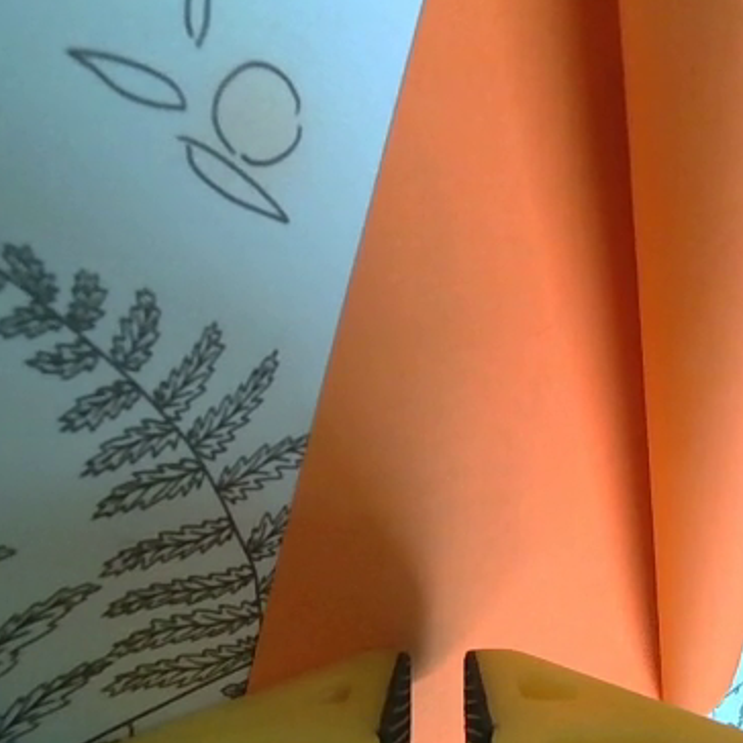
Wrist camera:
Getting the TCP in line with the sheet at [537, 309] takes 1.1 cm to the right and 4.2 cm up.
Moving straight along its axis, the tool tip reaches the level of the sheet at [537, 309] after 1.3 cm.
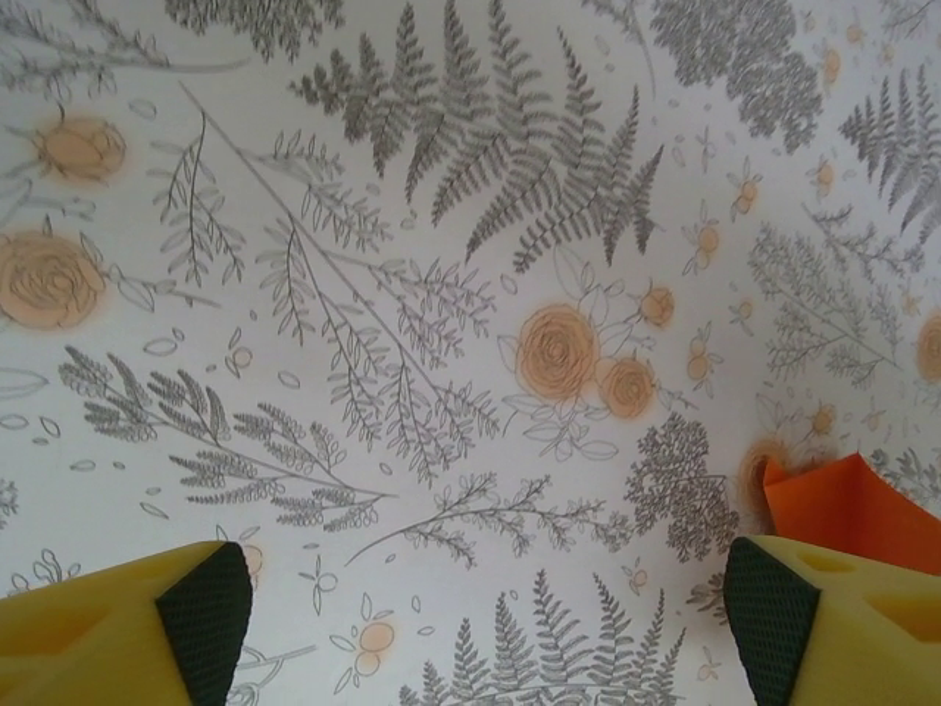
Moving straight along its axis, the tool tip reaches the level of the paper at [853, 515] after 17.1 cm.
